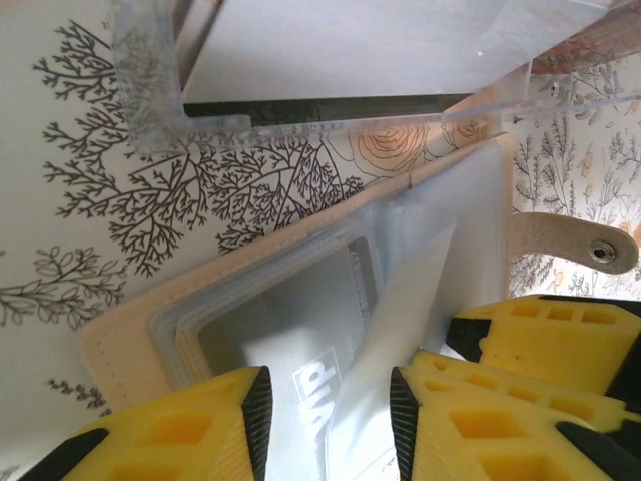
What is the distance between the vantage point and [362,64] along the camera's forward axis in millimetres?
72

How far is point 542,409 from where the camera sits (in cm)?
6.8

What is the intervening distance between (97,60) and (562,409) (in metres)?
0.135

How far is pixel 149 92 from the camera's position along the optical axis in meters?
0.080

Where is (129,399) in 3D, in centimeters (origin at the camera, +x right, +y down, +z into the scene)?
(-4.6, 3.7, 9.1)

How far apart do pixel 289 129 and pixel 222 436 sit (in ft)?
0.238

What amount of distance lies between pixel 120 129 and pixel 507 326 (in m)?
0.140

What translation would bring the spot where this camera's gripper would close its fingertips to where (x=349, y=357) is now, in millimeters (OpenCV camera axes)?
(6, 2, 27)

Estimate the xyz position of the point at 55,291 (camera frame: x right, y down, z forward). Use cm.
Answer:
(-5.4, 1.0, 7.8)

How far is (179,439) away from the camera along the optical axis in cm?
7.1

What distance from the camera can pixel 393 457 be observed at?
0.507 ft

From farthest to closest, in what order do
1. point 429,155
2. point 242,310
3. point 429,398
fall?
point 429,155
point 242,310
point 429,398

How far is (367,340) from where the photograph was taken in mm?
125

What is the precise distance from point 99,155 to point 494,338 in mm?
143

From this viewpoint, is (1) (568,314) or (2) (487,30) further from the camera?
(1) (568,314)

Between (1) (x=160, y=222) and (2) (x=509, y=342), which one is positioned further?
(2) (x=509, y=342)

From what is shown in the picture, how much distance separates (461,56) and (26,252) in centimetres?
9.6

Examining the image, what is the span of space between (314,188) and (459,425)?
0.068 metres

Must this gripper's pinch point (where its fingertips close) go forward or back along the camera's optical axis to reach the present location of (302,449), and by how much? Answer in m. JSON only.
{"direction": "forward", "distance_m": 0.025}

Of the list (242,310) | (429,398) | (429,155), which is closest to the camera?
(429,398)

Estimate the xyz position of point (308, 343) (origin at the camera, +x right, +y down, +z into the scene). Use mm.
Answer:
(-4, 29, 109)

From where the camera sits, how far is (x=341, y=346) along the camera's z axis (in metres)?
0.117

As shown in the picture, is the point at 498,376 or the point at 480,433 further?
the point at 498,376

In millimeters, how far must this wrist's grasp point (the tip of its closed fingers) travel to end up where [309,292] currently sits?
24

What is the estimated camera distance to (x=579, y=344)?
130mm

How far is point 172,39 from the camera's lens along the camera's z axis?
0.174 ft

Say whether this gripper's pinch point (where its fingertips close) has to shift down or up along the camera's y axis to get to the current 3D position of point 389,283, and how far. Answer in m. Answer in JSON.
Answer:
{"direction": "up", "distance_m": 0.021}
